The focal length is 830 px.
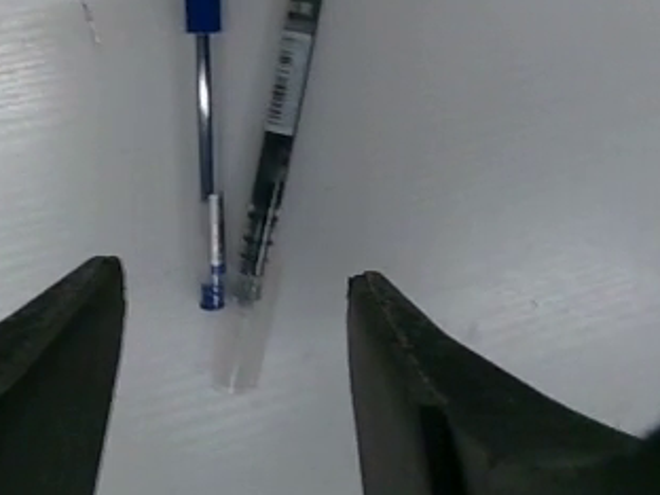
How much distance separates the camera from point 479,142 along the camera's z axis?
0.27 meters

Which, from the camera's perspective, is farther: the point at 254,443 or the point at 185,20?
the point at 254,443

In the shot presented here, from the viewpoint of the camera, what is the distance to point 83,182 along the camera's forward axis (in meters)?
0.24

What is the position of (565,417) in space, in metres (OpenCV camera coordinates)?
(0.023, 0.017, 0.086)

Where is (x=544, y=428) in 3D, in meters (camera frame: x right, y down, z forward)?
(0.020, 0.017, 0.080)

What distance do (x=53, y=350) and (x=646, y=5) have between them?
23.0 centimetres

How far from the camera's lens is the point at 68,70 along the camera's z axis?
0.757ft

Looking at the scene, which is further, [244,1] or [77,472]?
[244,1]

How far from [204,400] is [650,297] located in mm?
157

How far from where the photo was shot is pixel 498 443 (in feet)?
0.24

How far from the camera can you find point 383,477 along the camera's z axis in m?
0.10

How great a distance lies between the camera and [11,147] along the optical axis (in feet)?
0.77

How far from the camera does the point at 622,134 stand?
0.908ft

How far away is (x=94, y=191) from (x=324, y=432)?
11.1cm

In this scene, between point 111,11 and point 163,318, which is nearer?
point 111,11

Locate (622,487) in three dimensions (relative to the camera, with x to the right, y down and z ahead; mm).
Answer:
(15, 12, 44)

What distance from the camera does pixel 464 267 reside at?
277mm

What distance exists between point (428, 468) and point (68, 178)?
7.42 inches

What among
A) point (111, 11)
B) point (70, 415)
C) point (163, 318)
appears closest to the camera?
point (70, 415)

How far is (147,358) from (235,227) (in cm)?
5.1

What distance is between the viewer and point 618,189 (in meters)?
0.28

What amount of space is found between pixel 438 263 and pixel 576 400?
0.07m

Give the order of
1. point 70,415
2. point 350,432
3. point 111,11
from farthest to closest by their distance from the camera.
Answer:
point 350,432 → point 111,11 → point 70,415
